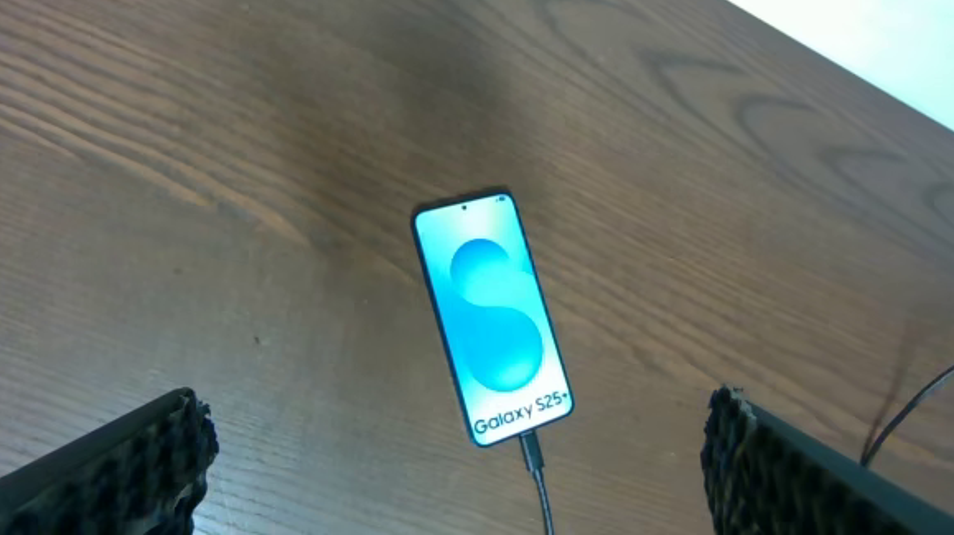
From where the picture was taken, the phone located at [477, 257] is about thirty-six centimetres away.
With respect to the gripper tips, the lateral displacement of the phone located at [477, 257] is one centimetre to the right.
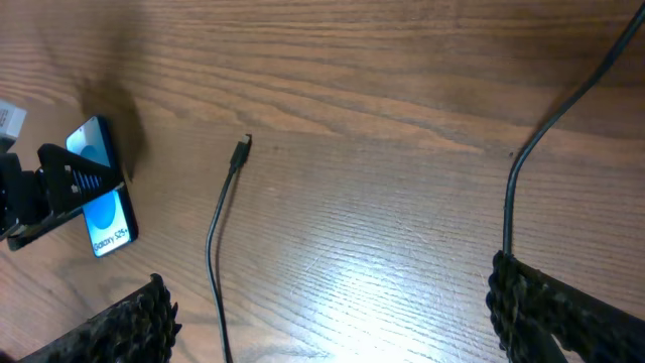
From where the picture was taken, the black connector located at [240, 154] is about thirty centimetres away.
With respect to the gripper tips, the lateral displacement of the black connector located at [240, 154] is seven centimetres to the left.
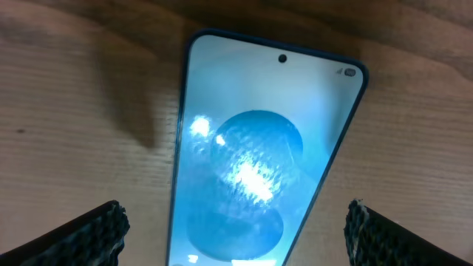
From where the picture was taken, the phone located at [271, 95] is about ten centimetres away.
